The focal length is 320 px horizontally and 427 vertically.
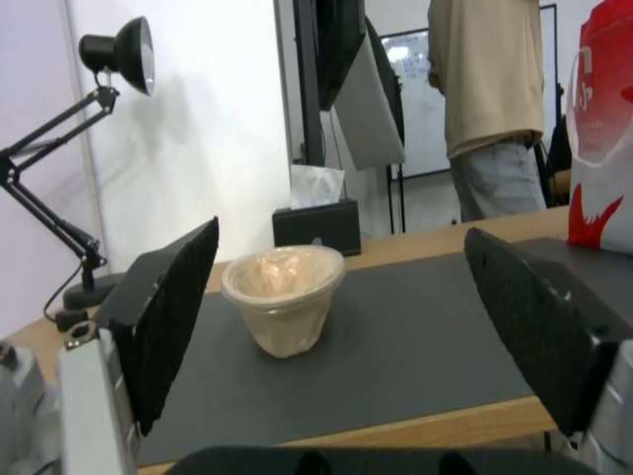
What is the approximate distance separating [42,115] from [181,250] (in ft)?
3.33

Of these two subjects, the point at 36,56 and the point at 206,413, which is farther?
the point at 36,56

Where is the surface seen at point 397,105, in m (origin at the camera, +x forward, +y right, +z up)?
(2.037, 0.515, 0.633)

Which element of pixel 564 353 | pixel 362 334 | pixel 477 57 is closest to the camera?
pixel 564 353

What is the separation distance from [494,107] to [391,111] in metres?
0.88

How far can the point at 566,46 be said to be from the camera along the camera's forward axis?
9.177ft

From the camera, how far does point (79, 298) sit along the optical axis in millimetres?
682

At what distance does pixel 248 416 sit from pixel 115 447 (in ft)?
0.82

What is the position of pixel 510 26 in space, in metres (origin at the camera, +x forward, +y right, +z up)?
(1.120, 0.687, 0.559)

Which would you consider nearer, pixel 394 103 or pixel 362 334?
pixel 362 334

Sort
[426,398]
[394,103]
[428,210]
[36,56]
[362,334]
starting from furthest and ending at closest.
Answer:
[428,210] → [394,103] → [36,56] → [362,334] → [426,398]

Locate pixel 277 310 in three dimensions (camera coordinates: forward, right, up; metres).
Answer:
(0.311, -0.038, -0.053)

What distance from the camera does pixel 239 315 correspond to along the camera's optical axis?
1.664 ft

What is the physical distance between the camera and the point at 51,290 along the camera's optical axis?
865 millimetres

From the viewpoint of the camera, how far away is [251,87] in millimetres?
872

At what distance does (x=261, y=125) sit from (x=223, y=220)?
0.737ft

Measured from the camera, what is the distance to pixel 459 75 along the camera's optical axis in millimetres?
1241

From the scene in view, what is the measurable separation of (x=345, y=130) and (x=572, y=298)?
7.411 feet

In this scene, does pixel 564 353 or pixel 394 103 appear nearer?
pixel 564 353

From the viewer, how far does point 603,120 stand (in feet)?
1.50

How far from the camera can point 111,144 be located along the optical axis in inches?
34.32

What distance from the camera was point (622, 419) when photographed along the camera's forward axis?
0.07 m

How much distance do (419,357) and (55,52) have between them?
103.1 cm
